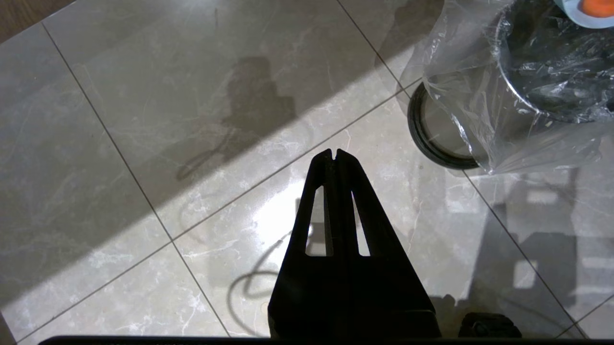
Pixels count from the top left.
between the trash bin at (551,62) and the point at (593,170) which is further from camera point at (593,170)
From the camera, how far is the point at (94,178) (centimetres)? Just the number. 70.9
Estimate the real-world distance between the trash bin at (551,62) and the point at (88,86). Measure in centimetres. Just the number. 92.6
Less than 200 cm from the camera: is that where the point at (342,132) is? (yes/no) yes
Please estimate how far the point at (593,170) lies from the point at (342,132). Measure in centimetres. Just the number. 58.2
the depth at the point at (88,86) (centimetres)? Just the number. 73.6
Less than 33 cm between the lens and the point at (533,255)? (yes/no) no
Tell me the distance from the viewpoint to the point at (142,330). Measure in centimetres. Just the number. 63.8
